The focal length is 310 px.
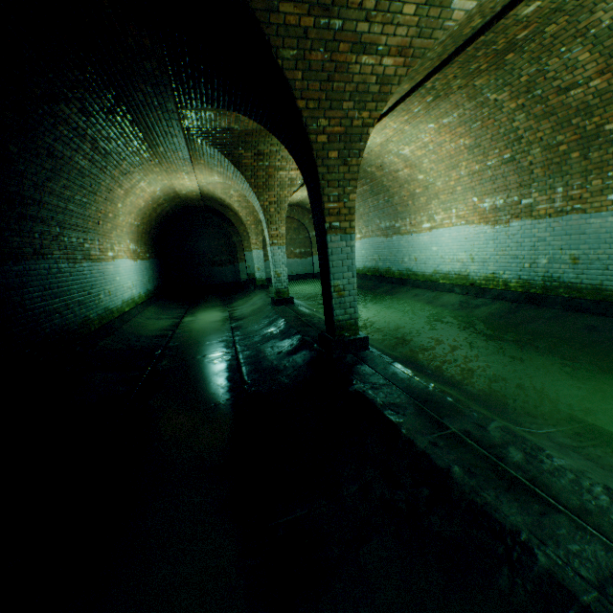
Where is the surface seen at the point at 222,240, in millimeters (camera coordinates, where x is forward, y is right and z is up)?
(18406, -5033, 3940)

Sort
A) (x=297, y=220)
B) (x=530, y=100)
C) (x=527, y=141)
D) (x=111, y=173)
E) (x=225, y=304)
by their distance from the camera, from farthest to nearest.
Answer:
(x=297, y=220)
(x=225, y=304)
(x=111, y=173)
(x=527, y=141)
(x=530, y=100)

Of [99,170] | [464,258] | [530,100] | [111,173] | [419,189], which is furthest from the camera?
[419,189]

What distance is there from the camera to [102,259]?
833cm

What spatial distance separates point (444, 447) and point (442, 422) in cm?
36

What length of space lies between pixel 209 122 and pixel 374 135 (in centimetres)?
395

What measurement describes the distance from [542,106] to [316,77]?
4.57 m

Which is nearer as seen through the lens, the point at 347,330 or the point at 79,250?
the point at 347,330

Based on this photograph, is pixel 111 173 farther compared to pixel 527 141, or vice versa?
pixel 111 173

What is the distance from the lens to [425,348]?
19.8 feet

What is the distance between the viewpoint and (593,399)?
3738 millimetres

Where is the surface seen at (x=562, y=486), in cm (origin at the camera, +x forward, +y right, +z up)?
(197, 165, -115)

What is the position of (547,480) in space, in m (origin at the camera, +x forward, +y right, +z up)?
(2.02, 1.59, -1.15)

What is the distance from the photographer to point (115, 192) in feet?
27.3

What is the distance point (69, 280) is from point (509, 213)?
9720 mm

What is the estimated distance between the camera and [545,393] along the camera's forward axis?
3.99 m

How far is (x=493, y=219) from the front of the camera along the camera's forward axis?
743 centimetres

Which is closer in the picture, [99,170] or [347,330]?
[347,330]

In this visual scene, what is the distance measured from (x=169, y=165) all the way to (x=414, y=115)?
6392 mm

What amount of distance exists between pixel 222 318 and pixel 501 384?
8783 mm

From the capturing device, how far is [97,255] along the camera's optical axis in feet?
26.1

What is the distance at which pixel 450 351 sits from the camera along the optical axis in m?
5.71

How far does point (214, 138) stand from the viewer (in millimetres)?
6938
